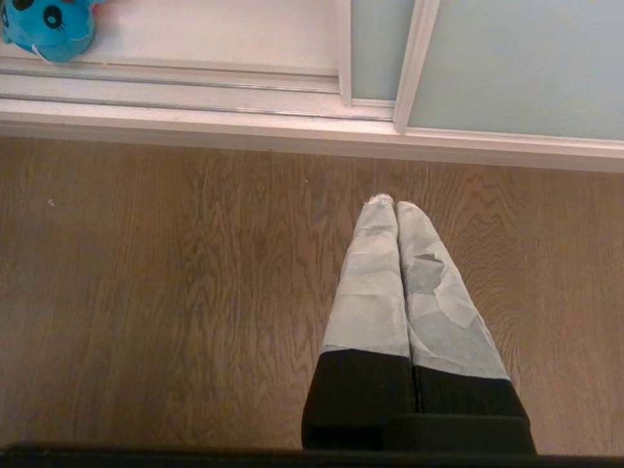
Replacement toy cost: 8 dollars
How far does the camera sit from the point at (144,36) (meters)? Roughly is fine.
Approximately 0.69 meters.
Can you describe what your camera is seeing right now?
My gripper, its fingertips wrapped in pale tape, is above a brown wood-grain floor, with white-framed sliding panels and part of a blue toy at the top.
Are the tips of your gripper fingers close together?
Yes, they're nearly touching.
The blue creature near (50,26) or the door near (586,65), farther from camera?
The blue creature is more distant.
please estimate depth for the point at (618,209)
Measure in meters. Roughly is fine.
Somewhere near 0.69 meters.
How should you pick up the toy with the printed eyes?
Grip it gently around its body so that it isn't squashed or damaged.
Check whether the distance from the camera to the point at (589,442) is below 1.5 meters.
Yep.
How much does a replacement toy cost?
A replacement toy costs 8 dollars.
